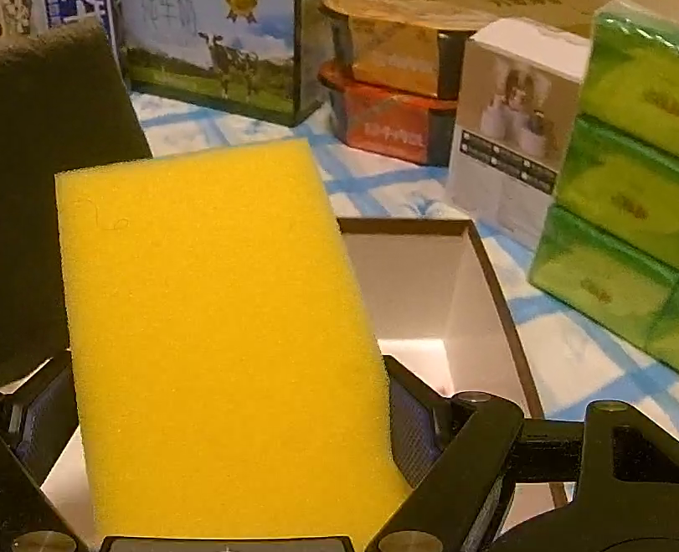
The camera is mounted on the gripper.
Measured point to point, the yellow sponge at [220, 341] and the brown box at [488, 307] are 29.1 cm apart.
Of the brown box at [488, 307] and the yellow sponge at [220, 341], nearest the camera position is the yellow sponge.
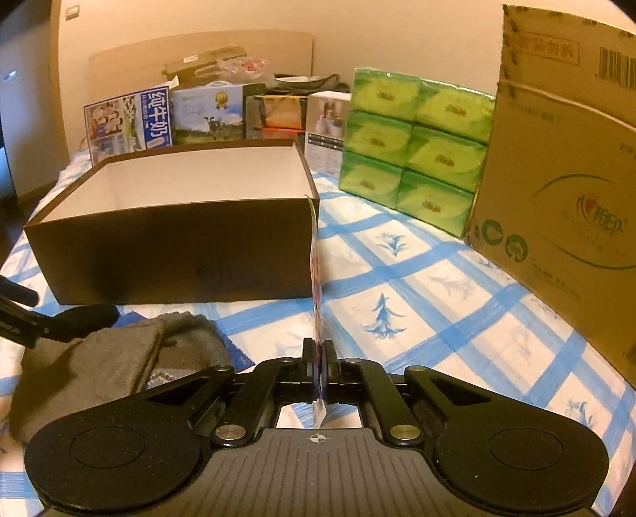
Measured point to point, the green packs at [413, 147] and the surface at [512, 236] are 21.8 cm apart.
Of the green packs at [413, 147] and the surface at [493, 316], nearest the camera position is the surface at [493, 316].
